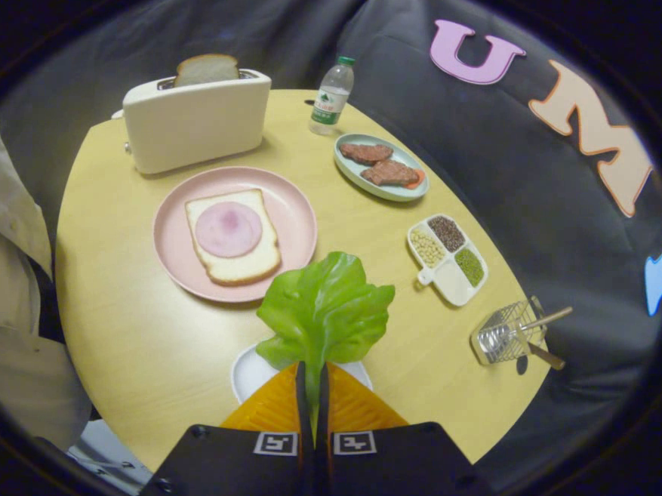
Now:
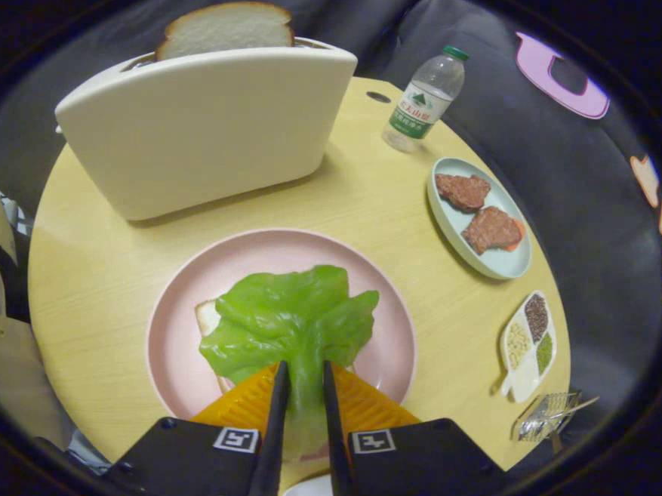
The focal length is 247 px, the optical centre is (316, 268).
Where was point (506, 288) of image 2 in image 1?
[410, 211]
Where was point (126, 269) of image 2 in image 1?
[142, 201]
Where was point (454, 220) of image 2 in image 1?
[353, 168]
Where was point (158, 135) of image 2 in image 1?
[175, 122]
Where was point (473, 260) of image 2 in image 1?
[369, 187]
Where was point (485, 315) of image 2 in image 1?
[386, 222]
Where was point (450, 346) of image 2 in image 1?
[355, 238]
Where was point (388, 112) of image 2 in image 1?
[311, 110]
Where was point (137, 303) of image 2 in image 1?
[148, 216]
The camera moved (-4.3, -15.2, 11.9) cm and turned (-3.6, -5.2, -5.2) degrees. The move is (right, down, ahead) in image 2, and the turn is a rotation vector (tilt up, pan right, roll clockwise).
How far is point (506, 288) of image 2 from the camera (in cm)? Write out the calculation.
In image 1: (410, 211)
Lens distortion: too large to triangulate
Depth by eye: about 25.6 cm
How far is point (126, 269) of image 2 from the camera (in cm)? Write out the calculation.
In image 1: (142, 201)
Lens distortion: too large to triangulate
Depth by eye: about 17.4 cm
